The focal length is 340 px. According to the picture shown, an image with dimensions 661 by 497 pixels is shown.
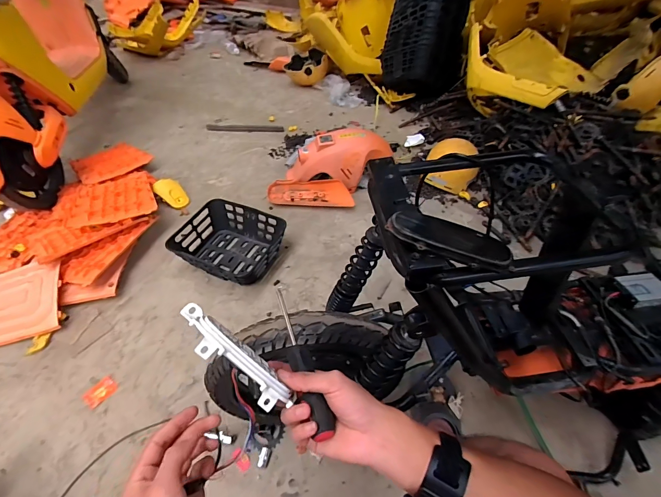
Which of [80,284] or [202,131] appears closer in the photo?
[80,284]

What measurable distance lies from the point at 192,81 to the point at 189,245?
1571 mm

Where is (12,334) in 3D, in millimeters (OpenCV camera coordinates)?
(-922, 249, 1000)

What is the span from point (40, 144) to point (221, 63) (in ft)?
4.827

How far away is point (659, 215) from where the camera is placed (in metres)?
1.276

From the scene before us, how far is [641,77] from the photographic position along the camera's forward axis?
1476mm

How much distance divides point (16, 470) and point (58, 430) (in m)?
0.098

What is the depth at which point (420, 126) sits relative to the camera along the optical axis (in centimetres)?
179.3

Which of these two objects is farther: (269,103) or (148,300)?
(269,103)

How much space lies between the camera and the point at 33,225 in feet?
4.253

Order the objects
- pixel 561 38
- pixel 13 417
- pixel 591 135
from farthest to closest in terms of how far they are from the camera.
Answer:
pixel 561 38, pixel 591 135, pixel 13 417

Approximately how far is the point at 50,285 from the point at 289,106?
4.603ft

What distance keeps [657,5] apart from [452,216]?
1894mm

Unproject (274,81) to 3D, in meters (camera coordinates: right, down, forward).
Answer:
(-0.349, -1.037, 2.145)

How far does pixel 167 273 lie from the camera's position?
1205 millimetres

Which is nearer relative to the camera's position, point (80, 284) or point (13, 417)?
point (13, 417)

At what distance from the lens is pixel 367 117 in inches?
73.07

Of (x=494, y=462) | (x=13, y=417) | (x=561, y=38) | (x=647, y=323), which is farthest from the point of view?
(x=561, y=38)

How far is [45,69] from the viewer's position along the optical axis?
4.566ft

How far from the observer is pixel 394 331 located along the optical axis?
43.7 cm

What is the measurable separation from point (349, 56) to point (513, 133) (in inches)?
39.73

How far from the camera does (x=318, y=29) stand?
185.0cm

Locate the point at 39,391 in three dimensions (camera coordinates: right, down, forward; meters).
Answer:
(-0.770, 0.379, 0.912)
